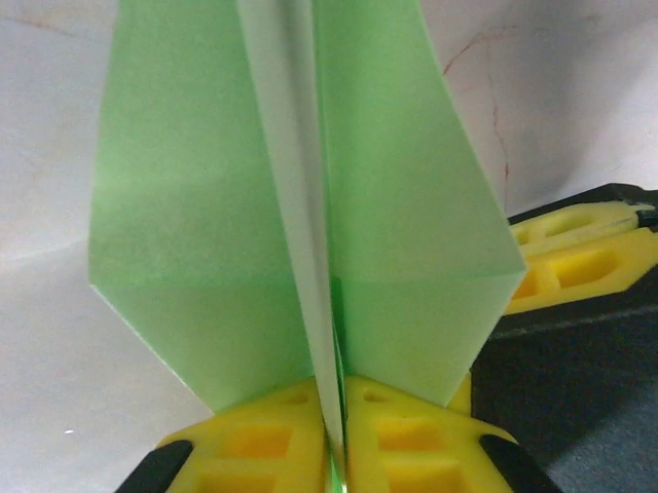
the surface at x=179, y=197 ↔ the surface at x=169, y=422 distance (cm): 5.5
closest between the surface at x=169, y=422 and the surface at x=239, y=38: surface at x=239, y=38
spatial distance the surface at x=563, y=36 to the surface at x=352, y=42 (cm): 7.2
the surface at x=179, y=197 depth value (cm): 6.5
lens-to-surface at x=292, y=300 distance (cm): 6.7
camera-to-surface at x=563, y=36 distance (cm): 10.5
